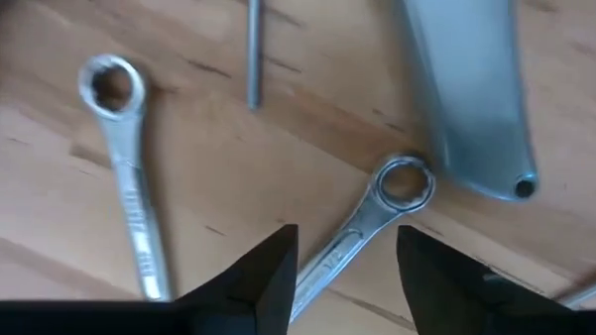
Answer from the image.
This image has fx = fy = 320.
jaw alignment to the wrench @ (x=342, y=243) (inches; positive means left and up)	[+0.1, -0.3]
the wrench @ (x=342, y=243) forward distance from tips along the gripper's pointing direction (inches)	0.3
